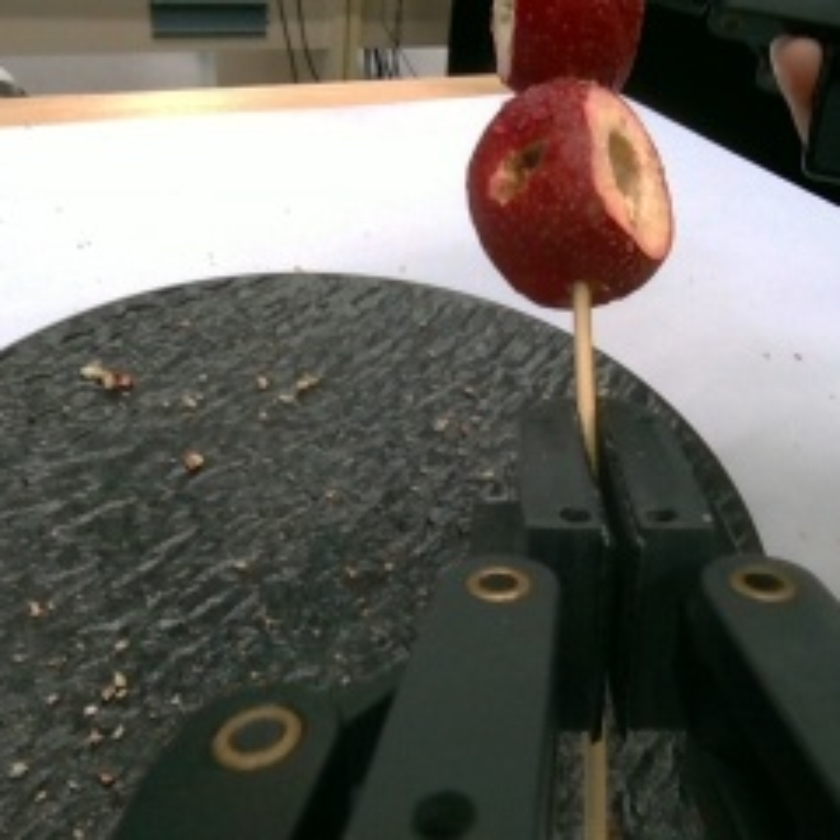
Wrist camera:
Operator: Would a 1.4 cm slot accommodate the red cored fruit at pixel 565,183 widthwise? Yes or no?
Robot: no
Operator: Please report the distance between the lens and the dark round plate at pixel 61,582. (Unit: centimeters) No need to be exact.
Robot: 16
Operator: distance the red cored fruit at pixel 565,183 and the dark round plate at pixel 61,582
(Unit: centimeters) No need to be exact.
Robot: 14
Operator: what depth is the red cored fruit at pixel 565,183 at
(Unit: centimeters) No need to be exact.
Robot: 9
